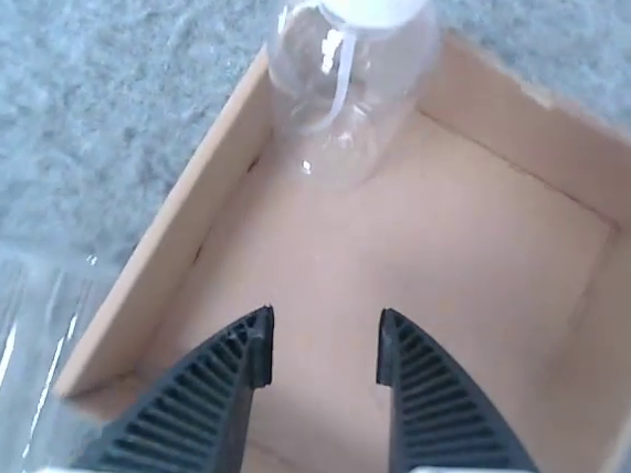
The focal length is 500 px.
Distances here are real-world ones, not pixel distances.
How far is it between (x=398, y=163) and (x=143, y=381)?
0.446ft

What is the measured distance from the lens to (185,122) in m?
0.215

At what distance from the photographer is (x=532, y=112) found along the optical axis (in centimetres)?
17.8

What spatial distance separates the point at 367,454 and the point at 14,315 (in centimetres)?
14.9

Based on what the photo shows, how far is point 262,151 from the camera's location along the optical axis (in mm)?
210

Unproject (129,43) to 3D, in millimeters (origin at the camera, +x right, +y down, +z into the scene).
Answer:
(-80, -84, 220)

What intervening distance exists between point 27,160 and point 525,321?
0.712 feet

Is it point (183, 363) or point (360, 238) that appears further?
point (360, 238)

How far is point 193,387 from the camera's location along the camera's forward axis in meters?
0.101

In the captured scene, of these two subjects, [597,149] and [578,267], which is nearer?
[597,149]

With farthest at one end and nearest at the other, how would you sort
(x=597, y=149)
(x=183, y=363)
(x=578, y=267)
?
1. (x=578, y=267)
2. (x=597, y=149)
3. (x=183, y=363)

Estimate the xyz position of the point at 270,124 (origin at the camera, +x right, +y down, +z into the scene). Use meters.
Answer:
(-0.018, -0.045, 0.200)

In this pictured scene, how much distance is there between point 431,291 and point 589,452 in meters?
0.079

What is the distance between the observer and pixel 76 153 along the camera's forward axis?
0.210 metres

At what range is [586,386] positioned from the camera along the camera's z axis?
17.8cm

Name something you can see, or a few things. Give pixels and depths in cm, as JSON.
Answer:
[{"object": "cardboard box", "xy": [535, 134], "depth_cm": 19.0}]

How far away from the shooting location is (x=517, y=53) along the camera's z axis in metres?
0.231

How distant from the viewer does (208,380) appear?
0.339 ft
